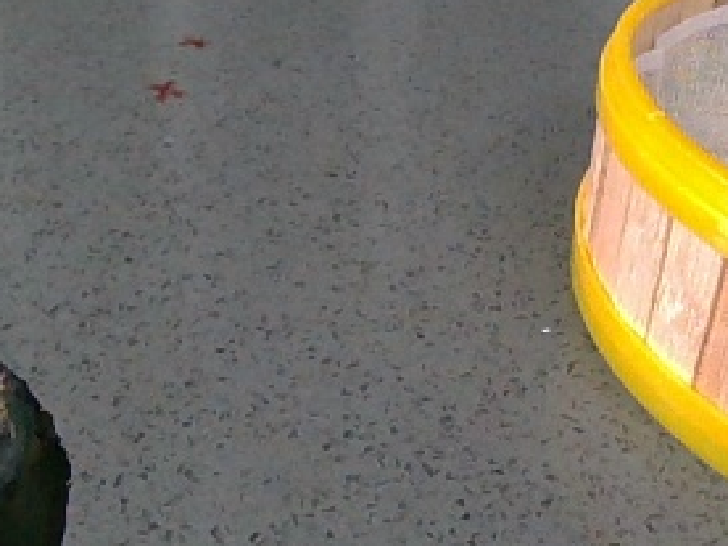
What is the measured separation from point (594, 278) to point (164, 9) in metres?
0.275

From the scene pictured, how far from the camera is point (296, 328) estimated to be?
281mm

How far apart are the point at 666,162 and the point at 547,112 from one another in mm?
167

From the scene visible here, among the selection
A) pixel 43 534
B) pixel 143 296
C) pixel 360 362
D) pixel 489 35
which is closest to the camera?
pixel 43 534

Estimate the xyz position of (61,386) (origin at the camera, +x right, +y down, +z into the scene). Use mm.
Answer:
(-73, 27, 260)

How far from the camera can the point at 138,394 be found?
257 millimetres

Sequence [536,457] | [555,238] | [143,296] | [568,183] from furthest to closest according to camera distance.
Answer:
[568,183] → [555,238] → [143,296] → [536,457]

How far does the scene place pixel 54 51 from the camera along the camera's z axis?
0.429m

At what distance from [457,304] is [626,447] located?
66mm

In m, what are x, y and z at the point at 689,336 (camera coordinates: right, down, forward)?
(0.074, 0.014, 0.236)

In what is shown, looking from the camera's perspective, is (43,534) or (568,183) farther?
(568,183)

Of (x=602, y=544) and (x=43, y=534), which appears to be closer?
(x=43, y=534)

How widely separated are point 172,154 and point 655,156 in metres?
0.181

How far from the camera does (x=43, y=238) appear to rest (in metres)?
0.313

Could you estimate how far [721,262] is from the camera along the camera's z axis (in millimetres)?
219

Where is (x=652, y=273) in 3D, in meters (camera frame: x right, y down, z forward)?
(0.067, 0.000, 0.243)

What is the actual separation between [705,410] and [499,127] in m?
0.170

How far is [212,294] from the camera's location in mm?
292

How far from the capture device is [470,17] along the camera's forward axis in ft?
1.553

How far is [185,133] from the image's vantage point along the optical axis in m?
0.372

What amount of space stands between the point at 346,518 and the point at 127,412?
0.200ft

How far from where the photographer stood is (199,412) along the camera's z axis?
252 millimetres

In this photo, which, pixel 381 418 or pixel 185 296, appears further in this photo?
pixel 185 296
